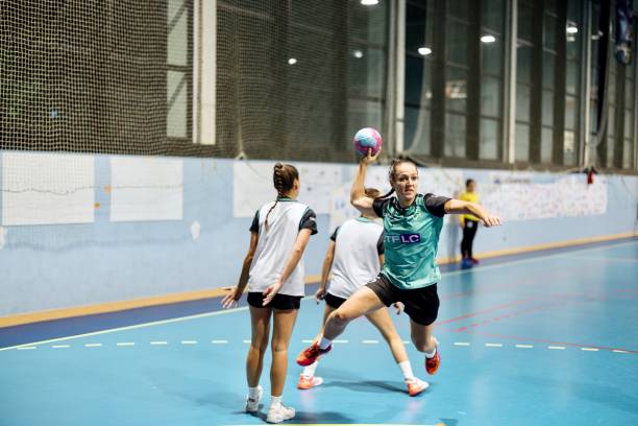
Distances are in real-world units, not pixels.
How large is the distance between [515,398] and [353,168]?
8.04 metres

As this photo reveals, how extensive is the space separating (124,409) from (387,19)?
11310 millimetres

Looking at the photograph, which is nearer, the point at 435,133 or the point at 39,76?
the point at 39,76

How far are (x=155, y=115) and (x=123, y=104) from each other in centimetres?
57

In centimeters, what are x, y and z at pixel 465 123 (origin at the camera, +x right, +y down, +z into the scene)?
(350, -213, 1777)

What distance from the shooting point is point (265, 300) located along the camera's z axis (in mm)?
4742

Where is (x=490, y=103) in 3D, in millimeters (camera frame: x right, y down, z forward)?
(4427, -2812, 19172)

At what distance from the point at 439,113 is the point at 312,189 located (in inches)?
217

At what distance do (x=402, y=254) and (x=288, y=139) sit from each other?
7428 mm

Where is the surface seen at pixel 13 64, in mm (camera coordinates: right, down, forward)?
(-3528, -1713, 8562)

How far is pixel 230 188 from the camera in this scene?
430 inches

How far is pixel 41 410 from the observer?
5.16 m

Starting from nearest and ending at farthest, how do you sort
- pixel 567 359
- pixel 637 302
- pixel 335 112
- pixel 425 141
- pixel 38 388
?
pixel 38 388
pixel 567 359
pixel 637 302
pixel 335 112
pixel 425 141

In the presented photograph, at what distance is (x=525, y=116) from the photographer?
20.6m

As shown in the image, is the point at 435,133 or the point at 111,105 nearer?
the point at 111,105

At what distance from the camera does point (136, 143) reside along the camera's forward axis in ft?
32.3

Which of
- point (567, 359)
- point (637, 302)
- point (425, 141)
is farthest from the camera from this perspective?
point (425, 141)

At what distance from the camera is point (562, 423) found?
16.4ft

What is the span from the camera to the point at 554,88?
21.7 metres

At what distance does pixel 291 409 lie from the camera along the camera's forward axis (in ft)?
16.5

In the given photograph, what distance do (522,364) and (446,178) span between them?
953cm

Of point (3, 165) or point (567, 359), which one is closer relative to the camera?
point (567, 359)

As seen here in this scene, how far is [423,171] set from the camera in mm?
15281
